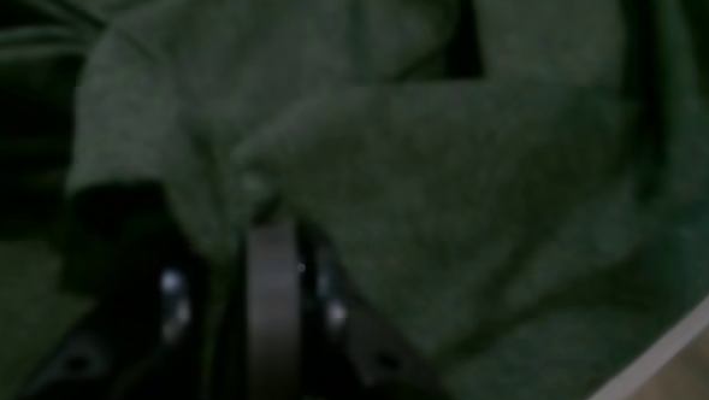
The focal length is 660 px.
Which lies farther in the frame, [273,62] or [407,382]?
[273,62]

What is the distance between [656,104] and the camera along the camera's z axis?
6.82 inches

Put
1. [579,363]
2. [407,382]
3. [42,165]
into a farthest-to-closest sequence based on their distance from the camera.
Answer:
[579,363] > [42,165] > [407,382]

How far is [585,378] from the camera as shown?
5.85 inches

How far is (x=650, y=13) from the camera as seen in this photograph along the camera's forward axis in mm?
176

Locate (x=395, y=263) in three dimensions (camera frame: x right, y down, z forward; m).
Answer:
(0.008, 0.013, 0.132)

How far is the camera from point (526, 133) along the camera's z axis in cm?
14.8

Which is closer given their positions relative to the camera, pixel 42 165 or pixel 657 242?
pixel 42 165

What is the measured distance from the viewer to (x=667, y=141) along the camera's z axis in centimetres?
16.8

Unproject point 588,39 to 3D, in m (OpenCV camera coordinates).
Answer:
(0.053, -0.036, 0.170)

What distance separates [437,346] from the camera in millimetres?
135

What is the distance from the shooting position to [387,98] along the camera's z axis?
5.32 inches

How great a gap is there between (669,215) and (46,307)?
0.138 meters

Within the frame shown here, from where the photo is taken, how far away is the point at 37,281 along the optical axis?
110 mm

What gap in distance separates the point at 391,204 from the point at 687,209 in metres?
0.080

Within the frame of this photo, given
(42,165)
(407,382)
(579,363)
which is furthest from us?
(579,363)

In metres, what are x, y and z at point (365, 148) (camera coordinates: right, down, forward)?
(0.001, -0.009, 0.130)

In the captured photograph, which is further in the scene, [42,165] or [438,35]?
[438,35]

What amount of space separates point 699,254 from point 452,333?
70 mm

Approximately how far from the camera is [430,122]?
0.448 feet

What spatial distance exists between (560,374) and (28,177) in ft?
0.381

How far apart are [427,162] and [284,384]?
59mm

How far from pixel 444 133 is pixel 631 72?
0.063 m
